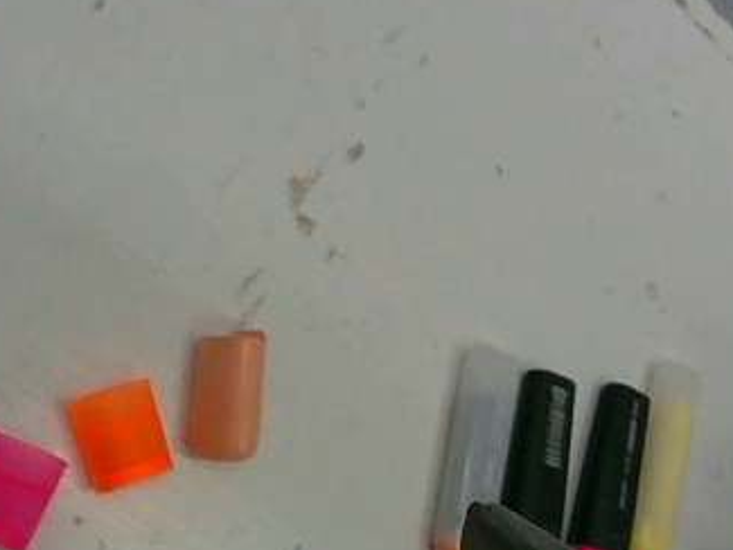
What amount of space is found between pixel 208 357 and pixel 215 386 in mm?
10

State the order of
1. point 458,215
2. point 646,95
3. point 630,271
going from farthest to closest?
point 646,95 → point 630,271 → point 458,215

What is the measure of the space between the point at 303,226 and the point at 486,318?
0.287 ft

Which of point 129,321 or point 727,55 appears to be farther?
point 727,55

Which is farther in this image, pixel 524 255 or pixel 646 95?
pixel 646 95

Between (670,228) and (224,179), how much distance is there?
22.7 cm

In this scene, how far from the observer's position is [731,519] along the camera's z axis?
418 mm

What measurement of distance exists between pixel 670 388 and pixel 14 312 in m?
0.281

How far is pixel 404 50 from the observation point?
1.196ft

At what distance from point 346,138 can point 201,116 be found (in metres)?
0.059

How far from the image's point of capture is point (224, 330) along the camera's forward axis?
0.298 meters

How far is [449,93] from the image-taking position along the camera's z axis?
0.373m

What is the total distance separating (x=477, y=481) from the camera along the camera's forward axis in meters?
0.326

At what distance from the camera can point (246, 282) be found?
306mm

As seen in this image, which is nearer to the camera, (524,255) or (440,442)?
(440,442)

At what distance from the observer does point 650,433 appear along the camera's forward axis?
0.388 meters

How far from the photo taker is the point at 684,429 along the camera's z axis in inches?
15.45

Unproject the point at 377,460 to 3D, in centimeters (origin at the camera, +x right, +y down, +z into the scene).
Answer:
(0.4, 6.8, 32.1)

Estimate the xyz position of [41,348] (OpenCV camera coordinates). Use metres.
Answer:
(-0.101, 0.022, 0.263)

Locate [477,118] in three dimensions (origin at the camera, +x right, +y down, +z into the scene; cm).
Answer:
(4.4, -6.4, 37.8)

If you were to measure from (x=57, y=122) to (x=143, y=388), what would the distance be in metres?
0.091

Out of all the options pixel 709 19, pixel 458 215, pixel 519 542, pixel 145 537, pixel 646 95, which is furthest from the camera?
pixel 709 19

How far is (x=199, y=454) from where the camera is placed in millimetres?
276
